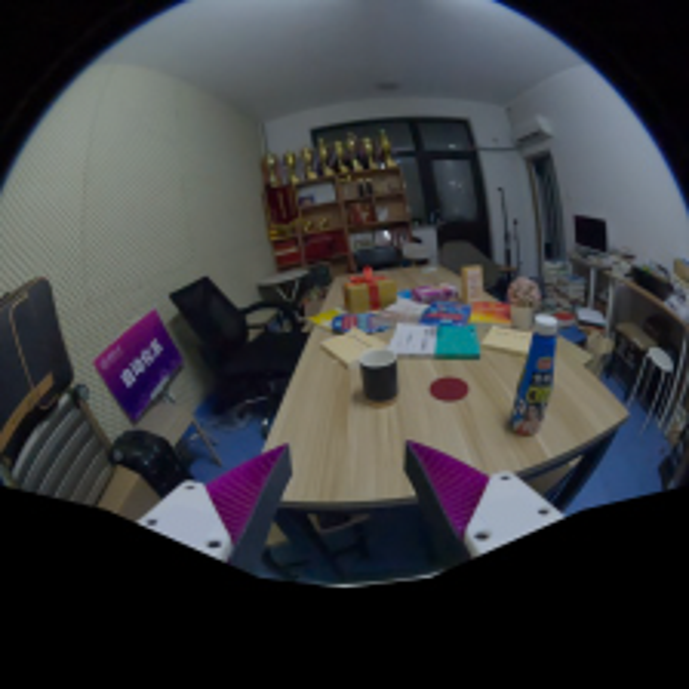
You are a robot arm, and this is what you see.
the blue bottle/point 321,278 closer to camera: the blue bottle
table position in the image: 370,438
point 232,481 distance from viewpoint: 101 mm
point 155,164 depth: 1166 mm
